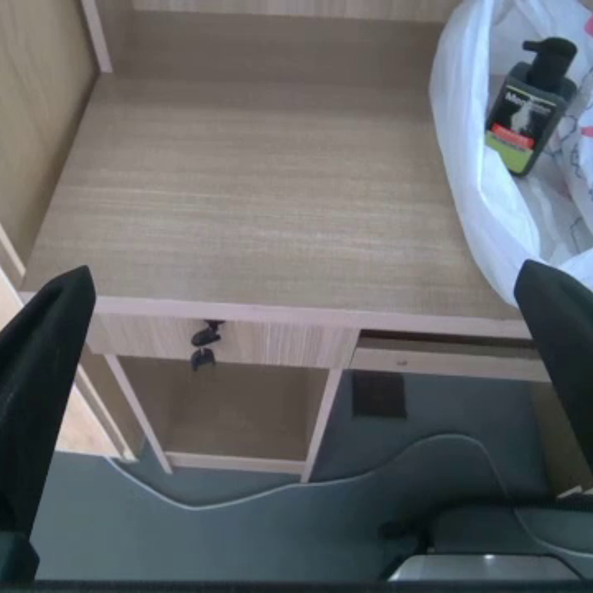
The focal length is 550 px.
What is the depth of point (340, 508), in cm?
107.6
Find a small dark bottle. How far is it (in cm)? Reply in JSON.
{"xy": [536, 96], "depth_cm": 50.5}
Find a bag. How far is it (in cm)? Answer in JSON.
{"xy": [569, 216], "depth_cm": 54.0}
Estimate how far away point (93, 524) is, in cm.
105.9
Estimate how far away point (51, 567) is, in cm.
102.4
